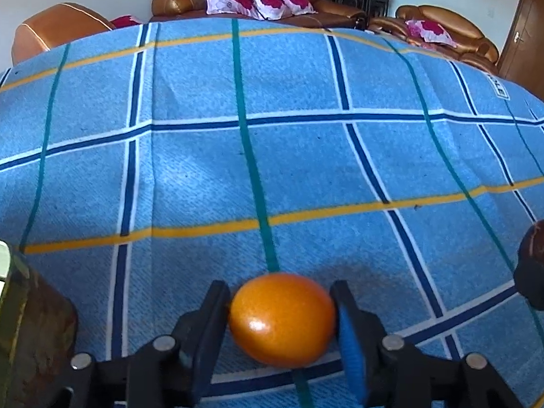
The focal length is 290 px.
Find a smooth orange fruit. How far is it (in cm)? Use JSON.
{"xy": [283, 317], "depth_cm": 9.1}
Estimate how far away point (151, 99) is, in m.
0.176
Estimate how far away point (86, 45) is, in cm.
17.4
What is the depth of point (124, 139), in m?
0.169
